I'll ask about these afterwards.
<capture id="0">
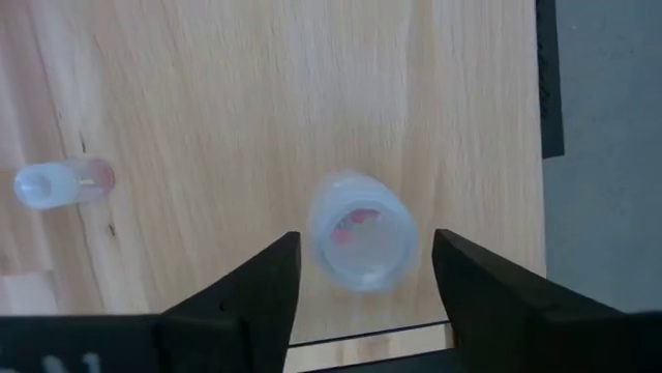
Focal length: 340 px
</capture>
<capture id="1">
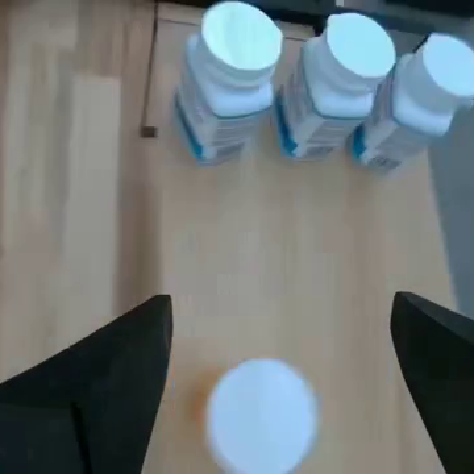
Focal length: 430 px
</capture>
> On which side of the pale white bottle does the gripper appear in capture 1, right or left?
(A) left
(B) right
A
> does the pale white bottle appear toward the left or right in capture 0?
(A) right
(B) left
B
